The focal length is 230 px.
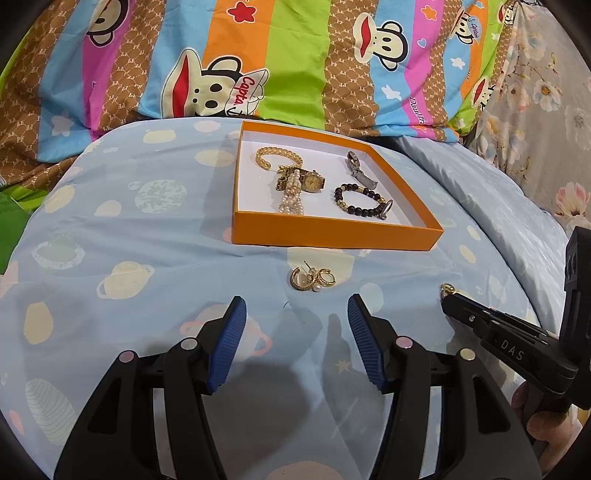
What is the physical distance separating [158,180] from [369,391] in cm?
25.7

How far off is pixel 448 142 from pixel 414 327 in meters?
0.822

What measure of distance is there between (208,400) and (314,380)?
0.060m

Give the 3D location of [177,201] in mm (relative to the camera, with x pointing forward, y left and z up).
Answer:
(183, 106, 34)

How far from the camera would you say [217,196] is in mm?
200

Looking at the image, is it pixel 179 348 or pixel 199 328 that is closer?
pixel 179 348

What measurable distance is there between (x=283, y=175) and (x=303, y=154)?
91mm

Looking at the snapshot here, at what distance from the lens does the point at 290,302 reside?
145 millimetres

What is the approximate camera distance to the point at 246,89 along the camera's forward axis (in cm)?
38.8

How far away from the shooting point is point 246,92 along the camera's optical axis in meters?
0.392

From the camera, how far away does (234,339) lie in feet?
0.312

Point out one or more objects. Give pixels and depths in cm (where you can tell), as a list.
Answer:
- pearl bracelet (293,201)
- floral sheet (536,92)
- gold bangle (278,156)
- gold watch (312,181): 23.6 cm
- colourful monkey-print quilt (259,63): 36.0 cm
- orange tray (332,233): 17.4 cm

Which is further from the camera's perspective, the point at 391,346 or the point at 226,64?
the point at 226,64

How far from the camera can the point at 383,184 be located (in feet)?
0.989

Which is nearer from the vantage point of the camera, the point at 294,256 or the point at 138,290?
the point at 138,290

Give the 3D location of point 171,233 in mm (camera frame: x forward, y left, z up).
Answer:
(158, 96, 5)

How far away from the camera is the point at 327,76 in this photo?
1.408 ft

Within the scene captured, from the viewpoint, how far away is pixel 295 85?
410mm
